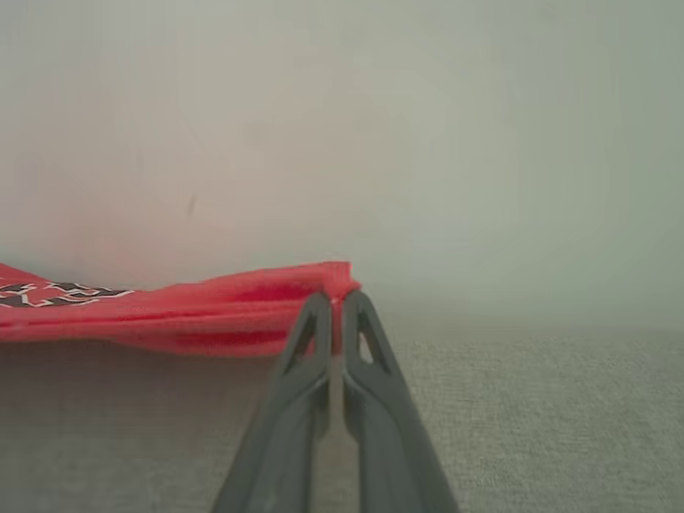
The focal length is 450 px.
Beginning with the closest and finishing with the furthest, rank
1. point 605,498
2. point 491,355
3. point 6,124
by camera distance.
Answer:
point 605,498
point 491,355
point 6,124

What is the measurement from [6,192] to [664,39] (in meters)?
0.52

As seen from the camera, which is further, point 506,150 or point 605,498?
point 506,150

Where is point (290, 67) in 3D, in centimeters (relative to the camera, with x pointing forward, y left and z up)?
(33.1, 3.6, 13.3)

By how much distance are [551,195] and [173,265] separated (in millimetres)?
329

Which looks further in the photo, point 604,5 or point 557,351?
point 604,5

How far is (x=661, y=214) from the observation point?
0.35m

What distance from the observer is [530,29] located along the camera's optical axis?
0.30m

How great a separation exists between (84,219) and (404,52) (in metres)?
0.30

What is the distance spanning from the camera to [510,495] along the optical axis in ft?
0.45

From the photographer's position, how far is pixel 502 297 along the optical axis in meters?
0.40

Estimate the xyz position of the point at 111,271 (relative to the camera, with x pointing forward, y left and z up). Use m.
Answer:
(0.424, 0.215, -0.014)

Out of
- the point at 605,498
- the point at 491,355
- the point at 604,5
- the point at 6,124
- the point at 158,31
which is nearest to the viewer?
the point at 605,498

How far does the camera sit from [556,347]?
20.8 cm

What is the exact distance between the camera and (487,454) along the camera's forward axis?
15.0cm

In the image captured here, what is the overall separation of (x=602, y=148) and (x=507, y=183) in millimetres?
71

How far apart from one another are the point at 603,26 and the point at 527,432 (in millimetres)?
277

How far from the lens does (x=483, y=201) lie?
1.184ft

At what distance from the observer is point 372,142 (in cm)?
34.9

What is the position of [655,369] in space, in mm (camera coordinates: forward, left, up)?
(194, -142, -51)

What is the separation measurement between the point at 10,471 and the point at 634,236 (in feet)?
1.38

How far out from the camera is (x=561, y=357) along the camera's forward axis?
0.20 metres

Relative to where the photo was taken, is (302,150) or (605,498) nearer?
(605,498)
